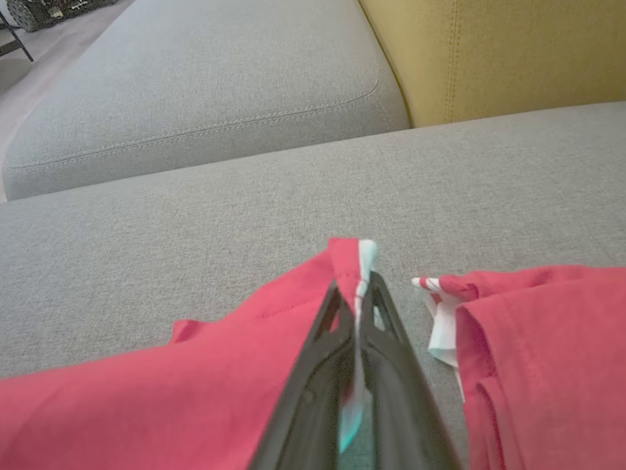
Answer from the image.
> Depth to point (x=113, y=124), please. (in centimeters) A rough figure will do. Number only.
49
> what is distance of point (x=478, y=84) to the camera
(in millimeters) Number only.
390
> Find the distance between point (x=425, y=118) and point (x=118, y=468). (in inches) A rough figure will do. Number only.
18
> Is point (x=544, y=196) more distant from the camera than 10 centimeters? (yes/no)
yes
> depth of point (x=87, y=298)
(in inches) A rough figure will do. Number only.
9
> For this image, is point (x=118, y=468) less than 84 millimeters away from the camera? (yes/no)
no
